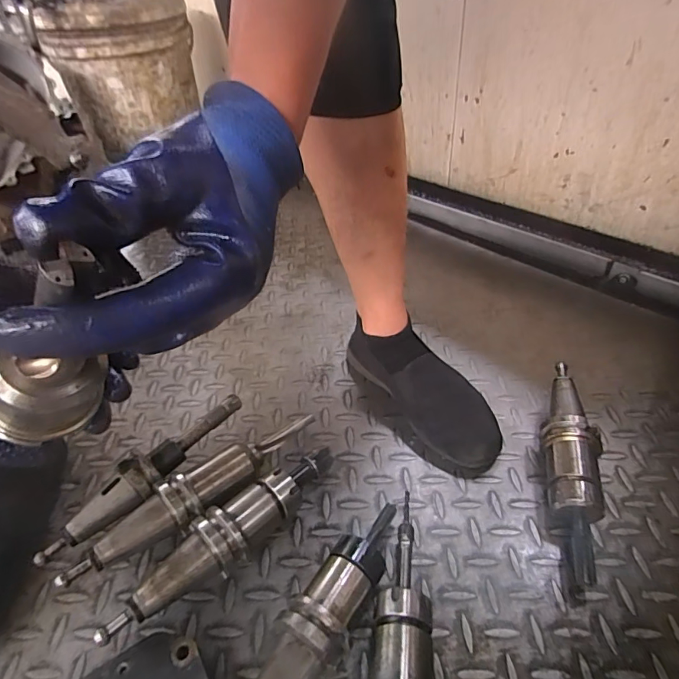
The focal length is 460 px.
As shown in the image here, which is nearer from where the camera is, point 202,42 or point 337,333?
point 337,333

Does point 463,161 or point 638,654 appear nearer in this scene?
point 638,654

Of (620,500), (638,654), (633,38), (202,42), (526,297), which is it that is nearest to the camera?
(638,654)

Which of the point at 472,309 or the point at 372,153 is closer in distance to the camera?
the point at 372,153

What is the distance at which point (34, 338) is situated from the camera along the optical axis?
16.5 cm

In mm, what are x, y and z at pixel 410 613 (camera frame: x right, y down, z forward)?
(57, 222, 368)

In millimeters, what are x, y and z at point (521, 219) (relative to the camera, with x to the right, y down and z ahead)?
(324, -212, 809)

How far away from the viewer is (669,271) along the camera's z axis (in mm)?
684

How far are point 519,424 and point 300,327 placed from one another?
34.6 cm

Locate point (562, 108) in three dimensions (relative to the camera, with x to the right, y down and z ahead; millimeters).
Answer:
(327, -338, 669)

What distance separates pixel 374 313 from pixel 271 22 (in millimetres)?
342

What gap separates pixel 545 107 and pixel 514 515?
23.06 inches

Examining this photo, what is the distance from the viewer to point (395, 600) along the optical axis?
0.373 meters

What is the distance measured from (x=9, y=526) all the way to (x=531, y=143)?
2.763ft

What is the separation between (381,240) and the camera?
1.592 feet

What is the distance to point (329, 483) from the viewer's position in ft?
1.657

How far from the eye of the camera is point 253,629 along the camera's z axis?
0.398 meters

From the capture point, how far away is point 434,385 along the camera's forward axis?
526 mm

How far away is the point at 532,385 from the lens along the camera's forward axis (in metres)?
0.603

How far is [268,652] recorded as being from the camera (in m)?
0.386

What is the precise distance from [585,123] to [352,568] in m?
0.667

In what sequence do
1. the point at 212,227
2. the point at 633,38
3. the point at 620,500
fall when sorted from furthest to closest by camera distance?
1. the point at 633,38
2. the point at 620,500
3. the point at 212,227

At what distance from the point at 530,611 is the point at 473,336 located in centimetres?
37.5
